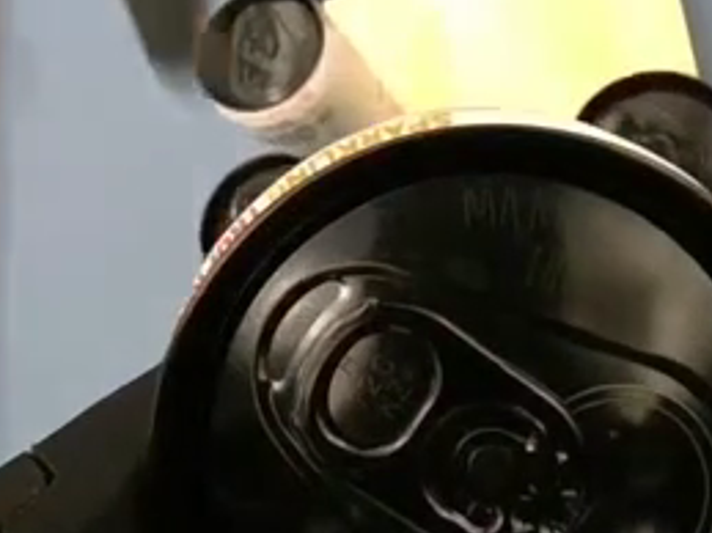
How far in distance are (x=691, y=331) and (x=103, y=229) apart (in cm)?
55.5

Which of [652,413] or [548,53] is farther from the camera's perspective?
[548,53]

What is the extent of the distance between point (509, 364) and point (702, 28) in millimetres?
471

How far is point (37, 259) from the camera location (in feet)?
2.002

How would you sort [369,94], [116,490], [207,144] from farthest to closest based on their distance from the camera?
[207,144] → [369,94] → [116,490]

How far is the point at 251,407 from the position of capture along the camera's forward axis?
84mm

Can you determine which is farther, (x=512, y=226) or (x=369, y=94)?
(x=369, y=94)

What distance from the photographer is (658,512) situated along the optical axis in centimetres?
7.8

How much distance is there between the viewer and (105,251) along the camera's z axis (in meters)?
0.591

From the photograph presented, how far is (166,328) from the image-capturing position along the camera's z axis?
557 mm

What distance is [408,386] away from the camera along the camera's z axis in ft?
0.263

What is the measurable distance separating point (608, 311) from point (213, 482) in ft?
0.131

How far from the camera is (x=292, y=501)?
8.3 cm

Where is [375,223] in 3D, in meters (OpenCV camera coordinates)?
(0.002, -0.004, 0.082)

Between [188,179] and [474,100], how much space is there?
8.10 inches

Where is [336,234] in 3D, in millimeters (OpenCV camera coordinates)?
(-2, -3, 83)

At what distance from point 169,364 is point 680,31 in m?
0.428

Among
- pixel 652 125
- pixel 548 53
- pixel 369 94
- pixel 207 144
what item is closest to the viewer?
pixel 652 125

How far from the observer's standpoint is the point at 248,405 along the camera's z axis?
84 mm

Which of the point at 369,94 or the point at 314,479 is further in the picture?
the point at 369,94

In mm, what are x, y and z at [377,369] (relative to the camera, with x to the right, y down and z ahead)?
(2, 9, 81)

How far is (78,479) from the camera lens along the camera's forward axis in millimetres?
71
